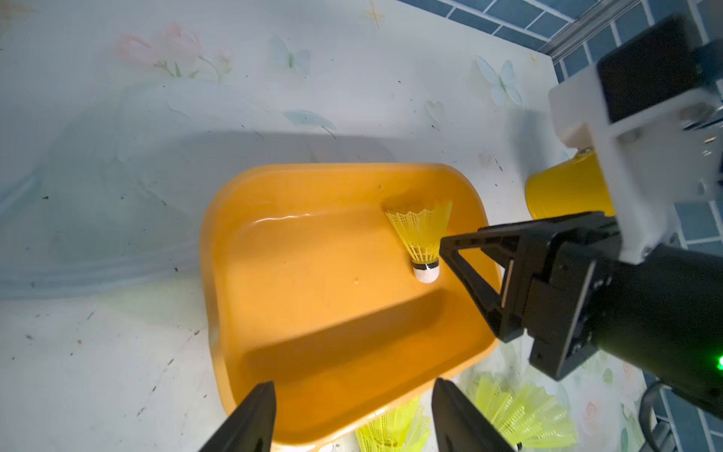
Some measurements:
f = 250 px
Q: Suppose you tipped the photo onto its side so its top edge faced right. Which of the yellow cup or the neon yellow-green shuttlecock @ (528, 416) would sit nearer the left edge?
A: the neon yellow-green shuttlecock
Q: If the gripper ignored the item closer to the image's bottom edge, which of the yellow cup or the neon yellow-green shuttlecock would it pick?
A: the yellow cup
